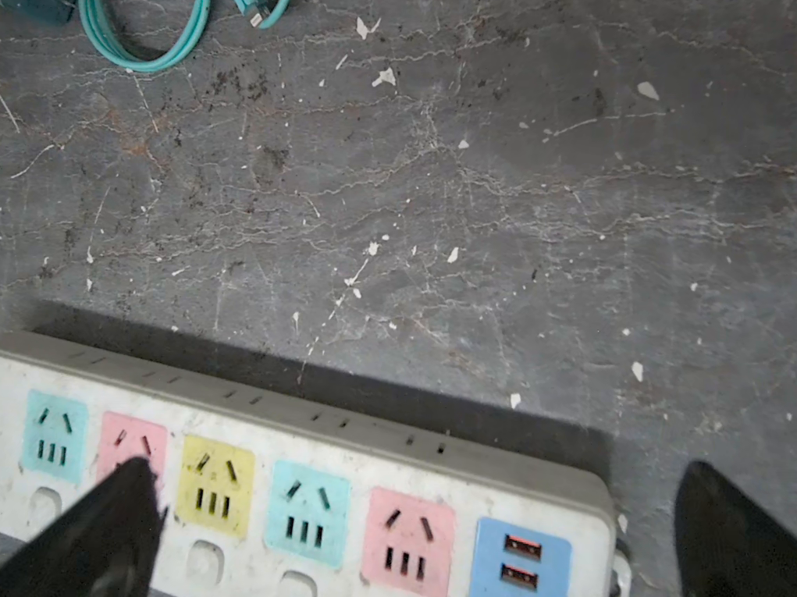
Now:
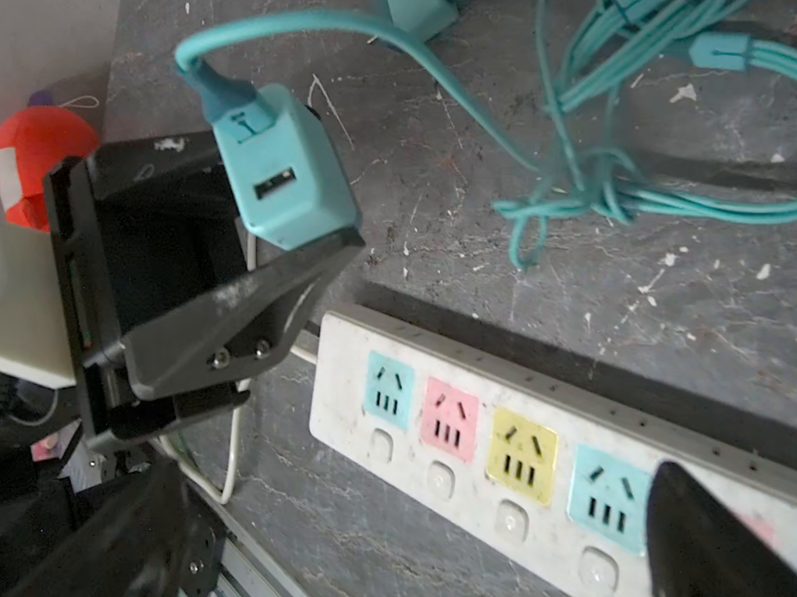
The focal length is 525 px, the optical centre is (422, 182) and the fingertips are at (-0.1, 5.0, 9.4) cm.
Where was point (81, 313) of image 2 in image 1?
out of view
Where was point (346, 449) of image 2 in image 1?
out of view
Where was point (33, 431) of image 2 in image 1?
out of view
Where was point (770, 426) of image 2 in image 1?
[459, 405]
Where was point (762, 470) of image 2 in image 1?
[448, 451]
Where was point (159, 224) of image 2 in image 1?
out of view
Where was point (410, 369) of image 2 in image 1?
[81, 405]
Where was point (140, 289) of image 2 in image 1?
out of view
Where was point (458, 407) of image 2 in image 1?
[142, 443]
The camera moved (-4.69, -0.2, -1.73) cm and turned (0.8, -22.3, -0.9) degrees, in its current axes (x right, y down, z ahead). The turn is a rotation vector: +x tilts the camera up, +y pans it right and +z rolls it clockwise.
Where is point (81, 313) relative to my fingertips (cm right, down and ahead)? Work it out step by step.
In image 1: out of view, so can't triangulate
Depth ~ 17.8 cm
Right of the camera ~ -11.5 cm
Down from the camera ~ 4.1 cm
Offset = (right, down, depth) - fingertips = (-11.5, 4.1, 17.8) - (-0.1, 5.0, 9.4) = (-11.4, -0.9, 8.4) cm
Between the fingers? no
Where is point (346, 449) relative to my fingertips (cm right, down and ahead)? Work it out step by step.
In image 1: out of view, so can't triangulate
Depth ~ 31.5 cm
Right of the camera ~ -4.5 cm
Down from the camera ~ 15.0 cm
Offset = (right, down, depth) - fingertips = (-4.5, 15.0, 31.5) - (-0.1, 5.0, 9.4) = (-4.4, 10.0, 22.1) cm
Between the fingers? no
